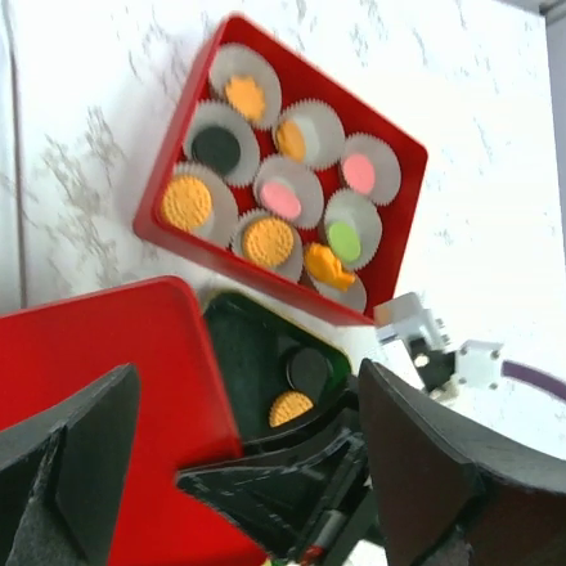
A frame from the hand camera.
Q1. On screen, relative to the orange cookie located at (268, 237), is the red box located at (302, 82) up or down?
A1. up

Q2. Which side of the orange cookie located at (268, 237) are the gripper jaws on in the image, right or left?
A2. left

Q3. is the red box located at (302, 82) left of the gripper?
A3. no

